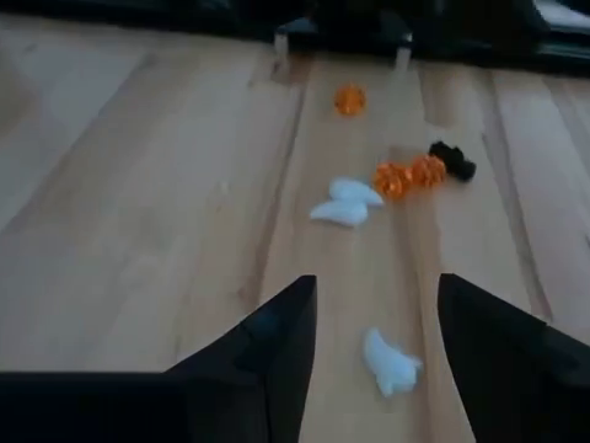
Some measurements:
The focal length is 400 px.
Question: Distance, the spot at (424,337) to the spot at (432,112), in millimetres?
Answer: That's roughly 188 millimetres.

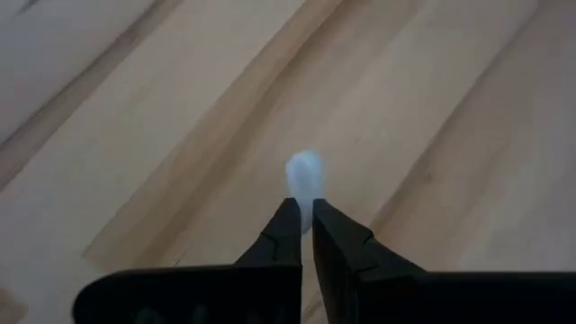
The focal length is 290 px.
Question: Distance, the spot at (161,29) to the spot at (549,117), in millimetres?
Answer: That's roughly 206 millimetres.

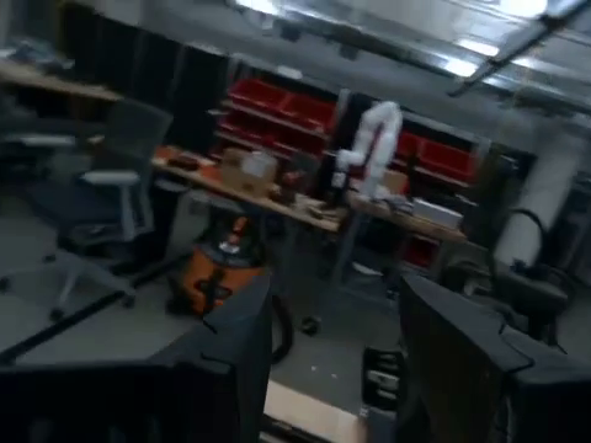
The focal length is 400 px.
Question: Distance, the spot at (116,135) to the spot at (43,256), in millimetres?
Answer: That's roughly 927 millimetres.

